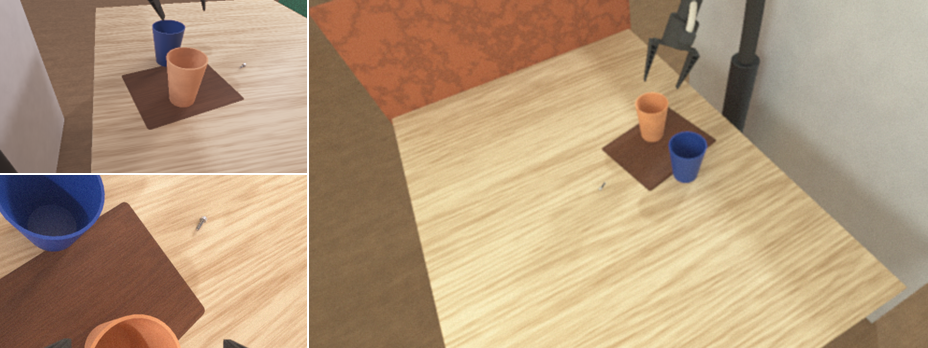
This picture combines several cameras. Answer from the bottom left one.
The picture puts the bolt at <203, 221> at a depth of 15.1 inches.
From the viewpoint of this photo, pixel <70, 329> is 11.5 inches away.
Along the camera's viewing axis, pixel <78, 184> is 10.1 inches out.
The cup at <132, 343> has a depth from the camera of 12.0 inches.
